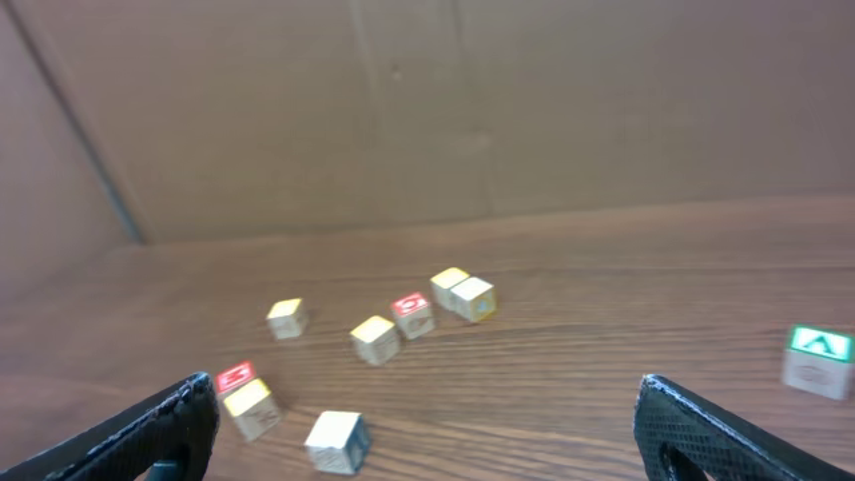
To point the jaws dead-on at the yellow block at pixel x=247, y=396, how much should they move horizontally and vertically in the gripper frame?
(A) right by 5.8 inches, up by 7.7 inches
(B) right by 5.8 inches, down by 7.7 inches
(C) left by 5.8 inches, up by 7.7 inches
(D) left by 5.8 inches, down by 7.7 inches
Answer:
(D) left by 5.8 inches, down by 7.7 inches
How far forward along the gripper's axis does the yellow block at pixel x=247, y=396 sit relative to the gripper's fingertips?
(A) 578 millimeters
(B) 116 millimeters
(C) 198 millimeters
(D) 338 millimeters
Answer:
(C) 198 millimeters
